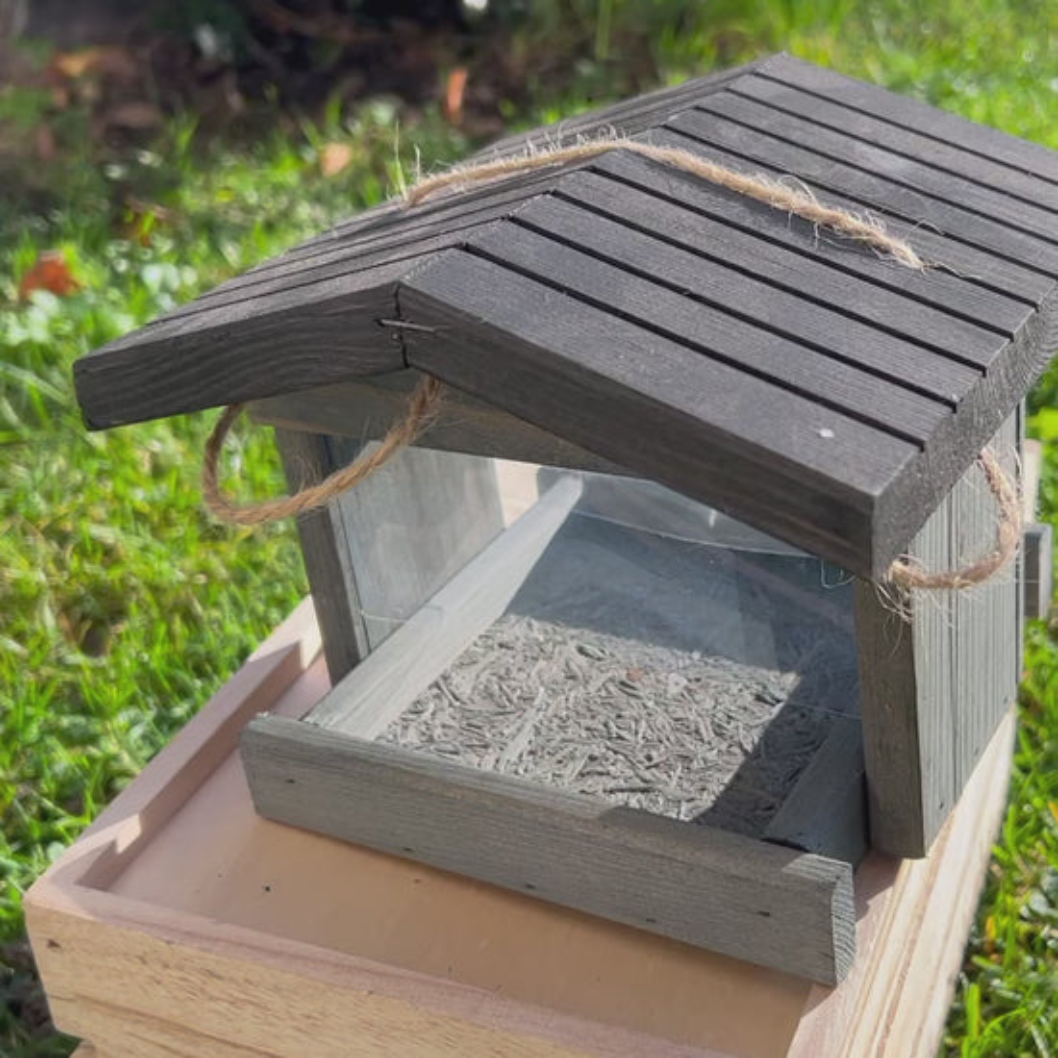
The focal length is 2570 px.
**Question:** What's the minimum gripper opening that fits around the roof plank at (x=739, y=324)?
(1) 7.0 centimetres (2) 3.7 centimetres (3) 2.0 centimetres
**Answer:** (3) 2.0 centimetres

